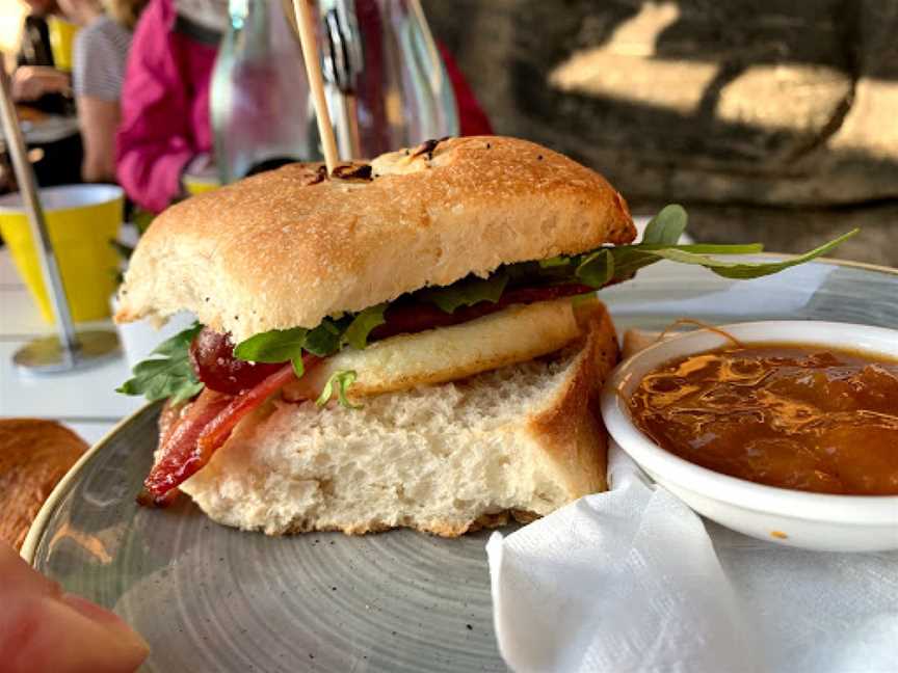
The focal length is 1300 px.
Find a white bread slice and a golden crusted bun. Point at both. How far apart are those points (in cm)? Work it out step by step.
White bread slice: pixel (422, 452), depth ≈ 29.1 cm
Golden crusted bun: pixel (365, 232), depth ≈ 27.9 cm
Offset across the image ≈ 5.0 cm
Depth offset = 29.1 - 27.9 = 1.2 cm
Distance = sqrt(offset across the image^2 + depth offset^2) = sqrt(5.0^2 + 1.2^2) = 5.1 cm
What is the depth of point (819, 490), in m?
0.24
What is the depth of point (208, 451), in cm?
29.0
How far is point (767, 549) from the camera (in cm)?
25.2
